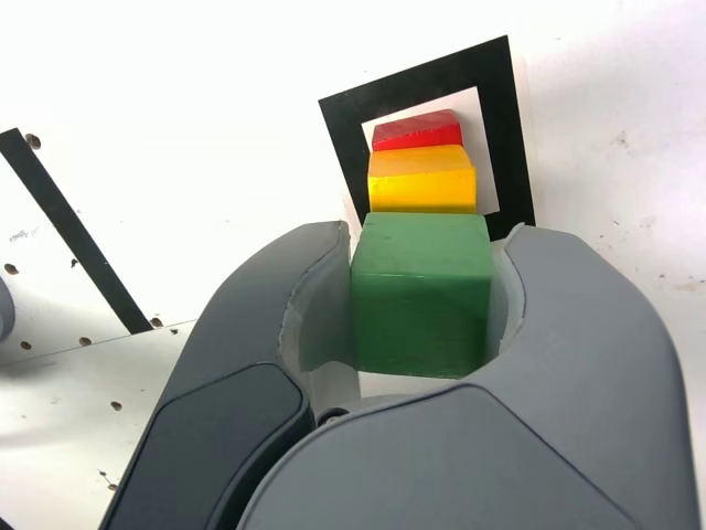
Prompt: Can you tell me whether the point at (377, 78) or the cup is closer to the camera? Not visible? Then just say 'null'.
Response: null

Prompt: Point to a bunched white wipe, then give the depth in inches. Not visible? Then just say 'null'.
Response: null

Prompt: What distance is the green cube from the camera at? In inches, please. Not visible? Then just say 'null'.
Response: About 4.5 inches

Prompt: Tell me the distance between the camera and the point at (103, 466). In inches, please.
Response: About 15.7 inches

